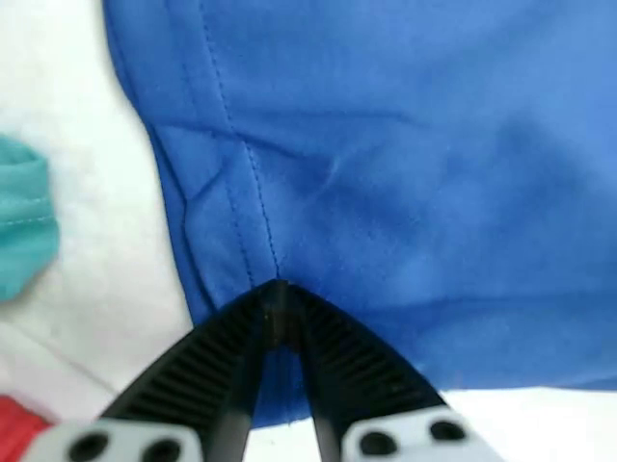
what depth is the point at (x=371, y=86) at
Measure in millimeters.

107 mm

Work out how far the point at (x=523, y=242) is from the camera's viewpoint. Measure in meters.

0.117 m

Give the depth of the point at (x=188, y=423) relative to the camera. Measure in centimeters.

7.9 cm

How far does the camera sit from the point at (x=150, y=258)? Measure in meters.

0.117 m

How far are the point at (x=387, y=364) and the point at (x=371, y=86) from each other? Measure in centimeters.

6.5 cm

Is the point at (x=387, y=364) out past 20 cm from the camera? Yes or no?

no

